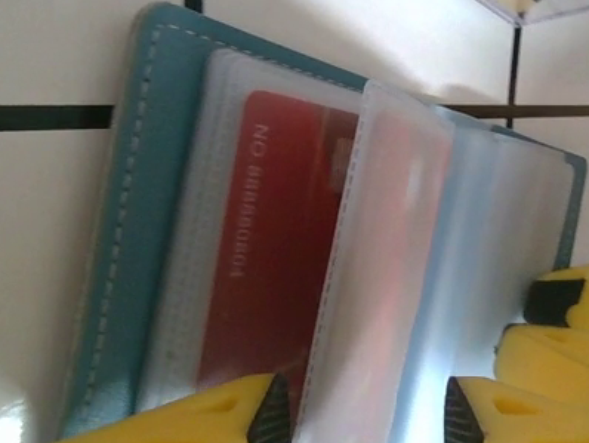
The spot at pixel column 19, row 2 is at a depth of 0.09 meters.
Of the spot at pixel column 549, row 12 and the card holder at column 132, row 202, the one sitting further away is the spot at pixel column 549, row 12.
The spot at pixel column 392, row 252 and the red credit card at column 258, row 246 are 0.03 meters apart.
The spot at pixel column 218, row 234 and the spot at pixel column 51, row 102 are 0.03 meters apart.
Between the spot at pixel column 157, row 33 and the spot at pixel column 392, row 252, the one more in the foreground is the spot at pixel column 157, row 33.
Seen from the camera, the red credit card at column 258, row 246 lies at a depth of 0.11 meters.
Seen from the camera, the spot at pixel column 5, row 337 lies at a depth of 0.10 meters.
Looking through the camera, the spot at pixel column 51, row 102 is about 0.10 meters away.
